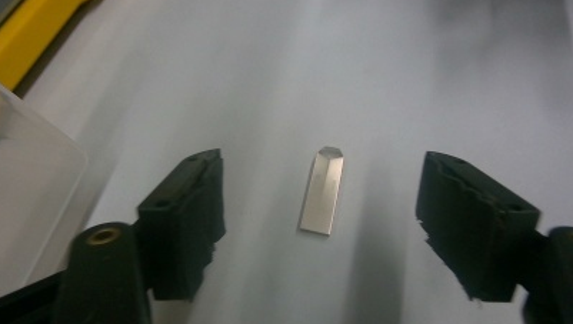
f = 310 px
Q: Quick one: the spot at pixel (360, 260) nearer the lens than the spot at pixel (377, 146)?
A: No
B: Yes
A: B
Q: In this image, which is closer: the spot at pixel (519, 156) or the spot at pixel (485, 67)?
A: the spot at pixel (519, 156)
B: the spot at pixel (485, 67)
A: A
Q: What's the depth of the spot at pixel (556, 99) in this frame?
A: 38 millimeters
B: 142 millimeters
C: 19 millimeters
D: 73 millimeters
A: B
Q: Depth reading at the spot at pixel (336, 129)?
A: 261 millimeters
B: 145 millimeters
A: B
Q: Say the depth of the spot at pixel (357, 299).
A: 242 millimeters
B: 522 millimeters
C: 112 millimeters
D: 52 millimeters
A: C
